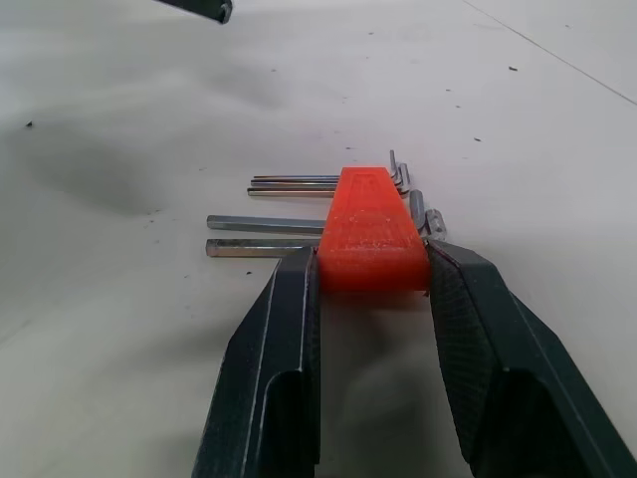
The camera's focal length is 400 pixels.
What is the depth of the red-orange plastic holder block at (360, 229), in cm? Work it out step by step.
Actual size ≈ 2.3 cm
Endpoints: (323, 229), (415, 229)
Size in the image = 415 − 323 = 92 px
Depth = focal length × actual size ÷ size in the image = 400 × 2.3 ÷ 92 = 10.0 cm
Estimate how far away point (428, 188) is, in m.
0.130
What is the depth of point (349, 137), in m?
0.153
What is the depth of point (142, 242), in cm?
11.7
